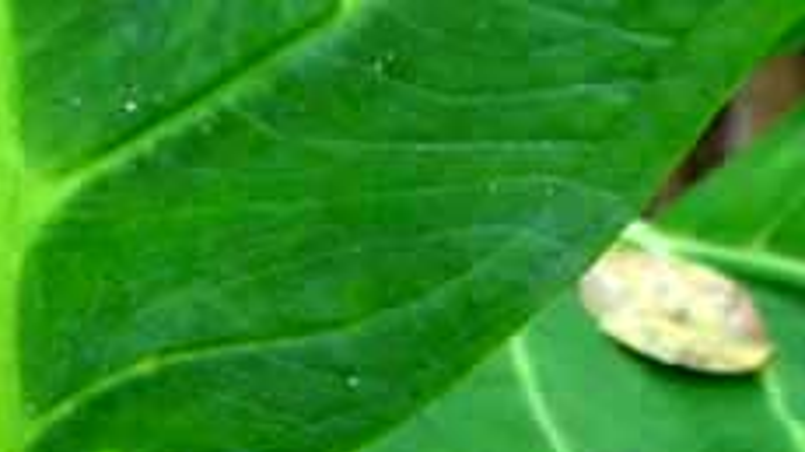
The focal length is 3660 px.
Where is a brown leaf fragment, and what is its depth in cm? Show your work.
Position in the image: (677, 313)
Opposite edges: (582, 278), (775, 352)
Size in the image = √((775 - 582)² + (352 - 278)²) = 207 px
Actual size ≈ 4.7 cm
Distance from the camera = focal length · actual size / size in the image = 3660 · 4.7 / 207 = 83.1 cm
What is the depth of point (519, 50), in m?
0.543
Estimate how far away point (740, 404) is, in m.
0.824
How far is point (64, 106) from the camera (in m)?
0.545
